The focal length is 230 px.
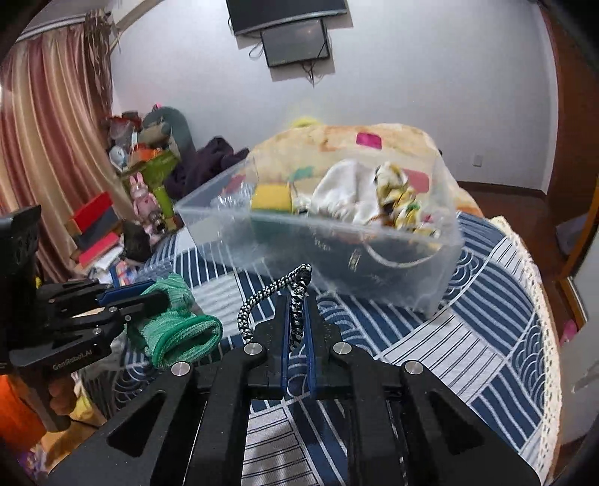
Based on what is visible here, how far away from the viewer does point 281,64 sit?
3.560ft

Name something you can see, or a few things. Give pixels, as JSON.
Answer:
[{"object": "bed", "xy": [487, 318]}, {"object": "clear bin", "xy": [374, 239]}]

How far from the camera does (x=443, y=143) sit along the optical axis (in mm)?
1216

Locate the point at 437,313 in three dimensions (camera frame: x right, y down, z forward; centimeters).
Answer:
(11.5, 5.1, 15.2)

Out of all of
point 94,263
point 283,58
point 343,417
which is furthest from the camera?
point 283,58

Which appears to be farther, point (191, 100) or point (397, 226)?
point (191, 100)

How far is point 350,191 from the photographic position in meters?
0.19

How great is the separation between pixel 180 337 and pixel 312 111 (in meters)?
1.54

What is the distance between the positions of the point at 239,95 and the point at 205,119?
1.080ft

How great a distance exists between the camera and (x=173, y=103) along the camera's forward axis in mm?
1382

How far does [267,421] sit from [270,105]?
64.05 inches

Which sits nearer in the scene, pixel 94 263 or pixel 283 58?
pixel 94 263

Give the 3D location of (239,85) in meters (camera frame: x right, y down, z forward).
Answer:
(-0.364, -1.111, 1.258)

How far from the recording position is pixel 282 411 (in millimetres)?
121

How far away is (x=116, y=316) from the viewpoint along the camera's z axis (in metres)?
0.12

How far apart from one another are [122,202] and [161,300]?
1.79m

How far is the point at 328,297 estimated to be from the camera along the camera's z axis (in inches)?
7.39

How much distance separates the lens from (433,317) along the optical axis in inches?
5.91
